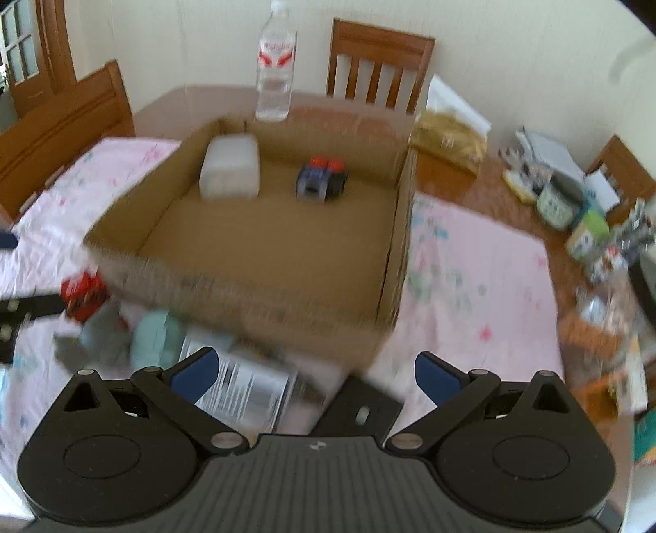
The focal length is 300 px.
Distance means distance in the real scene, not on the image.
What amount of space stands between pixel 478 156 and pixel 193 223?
1.402 ft

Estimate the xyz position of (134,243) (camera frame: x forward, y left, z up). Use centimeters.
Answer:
(26.1, 18.1, 3.7)

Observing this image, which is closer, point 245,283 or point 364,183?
point 245,283

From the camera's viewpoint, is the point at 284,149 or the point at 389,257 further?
the point at 284,149

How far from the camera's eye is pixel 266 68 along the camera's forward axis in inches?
15.60

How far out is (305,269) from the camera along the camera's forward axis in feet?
0.909

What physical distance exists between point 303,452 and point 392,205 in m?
0.327

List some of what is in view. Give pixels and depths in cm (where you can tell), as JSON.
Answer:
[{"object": "white plastic container", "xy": [230, 172], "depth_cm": 29.6}, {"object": "labelled white packet", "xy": [242, 385], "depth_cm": 20.0}, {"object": "red toy train", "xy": [84, 293], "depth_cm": 22.2}, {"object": "open cardboard box", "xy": [246, 283]}]

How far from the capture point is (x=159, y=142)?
41.2 centimetres

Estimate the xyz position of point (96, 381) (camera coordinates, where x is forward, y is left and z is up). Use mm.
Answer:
(69, 65, -30)

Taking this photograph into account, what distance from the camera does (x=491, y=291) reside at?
0.297 meters

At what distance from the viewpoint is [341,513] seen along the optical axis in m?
0.037

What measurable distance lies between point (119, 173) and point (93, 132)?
26.1 centimetres

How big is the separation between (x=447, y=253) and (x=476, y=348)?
0.116 metres

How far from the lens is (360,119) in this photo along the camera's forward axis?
1.668ft

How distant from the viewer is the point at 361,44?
0.875 metres

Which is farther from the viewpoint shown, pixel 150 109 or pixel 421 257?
pixel 150 109

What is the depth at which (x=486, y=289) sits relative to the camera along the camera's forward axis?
0.975 ft
